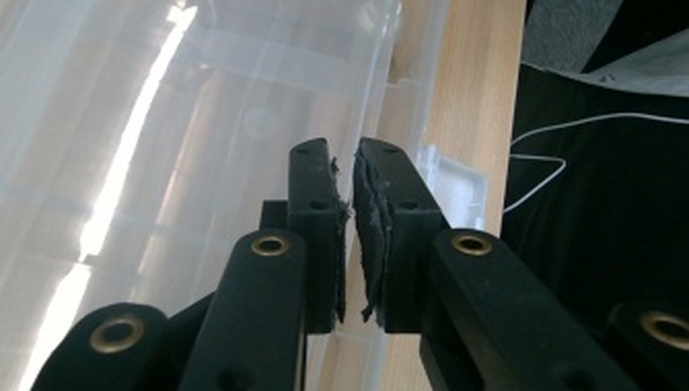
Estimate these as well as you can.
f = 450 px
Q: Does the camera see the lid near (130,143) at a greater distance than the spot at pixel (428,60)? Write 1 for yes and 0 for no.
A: 1
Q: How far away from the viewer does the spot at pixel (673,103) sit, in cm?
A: 30.5 cm.
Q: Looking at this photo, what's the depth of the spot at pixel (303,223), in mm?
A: 84 mm.
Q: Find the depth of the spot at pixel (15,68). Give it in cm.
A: 30.6 cm.
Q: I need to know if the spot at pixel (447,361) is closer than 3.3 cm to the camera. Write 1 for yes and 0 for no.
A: 0
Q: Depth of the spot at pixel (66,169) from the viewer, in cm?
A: 28.9 cm.
